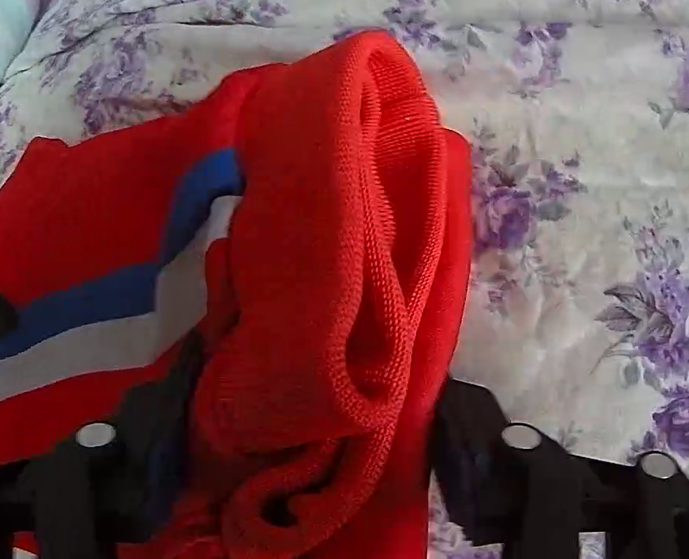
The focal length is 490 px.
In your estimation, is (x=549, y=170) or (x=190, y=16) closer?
(x=549, y=170)

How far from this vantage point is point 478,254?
128mm

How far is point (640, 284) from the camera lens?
4.15 inches

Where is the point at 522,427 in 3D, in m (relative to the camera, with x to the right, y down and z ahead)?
(0.033, 0.028, 0.083)

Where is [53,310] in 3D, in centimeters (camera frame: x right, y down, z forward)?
(-9.6, 1.3, 14.1)

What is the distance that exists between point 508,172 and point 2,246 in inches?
7.32

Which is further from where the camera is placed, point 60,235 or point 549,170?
point 60,235

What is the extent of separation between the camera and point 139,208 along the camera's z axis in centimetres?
14.0

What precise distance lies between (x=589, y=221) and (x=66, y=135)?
25.9 cm

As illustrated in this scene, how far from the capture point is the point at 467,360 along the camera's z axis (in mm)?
118

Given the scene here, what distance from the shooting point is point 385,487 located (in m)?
0.090

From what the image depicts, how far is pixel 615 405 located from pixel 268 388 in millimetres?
78

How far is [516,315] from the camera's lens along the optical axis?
117 millimetres

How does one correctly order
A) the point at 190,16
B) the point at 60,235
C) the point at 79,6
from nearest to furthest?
1. the point at 60,235
2. the point at 190,16
3. the point at 79,6

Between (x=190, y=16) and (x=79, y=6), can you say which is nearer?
(x=190, y=16)

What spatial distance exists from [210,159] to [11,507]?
0.082m

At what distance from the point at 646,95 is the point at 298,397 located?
0.404 feet

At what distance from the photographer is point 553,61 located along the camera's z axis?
0.409 ft

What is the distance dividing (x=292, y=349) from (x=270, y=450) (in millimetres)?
23

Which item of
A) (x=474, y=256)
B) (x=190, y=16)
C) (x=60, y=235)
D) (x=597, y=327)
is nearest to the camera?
(x=597, y=327)

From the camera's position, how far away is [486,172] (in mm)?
135

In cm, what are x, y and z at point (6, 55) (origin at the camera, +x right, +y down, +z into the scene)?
(-26.7, -17.1, 28.5)

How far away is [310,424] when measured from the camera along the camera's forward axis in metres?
0.077
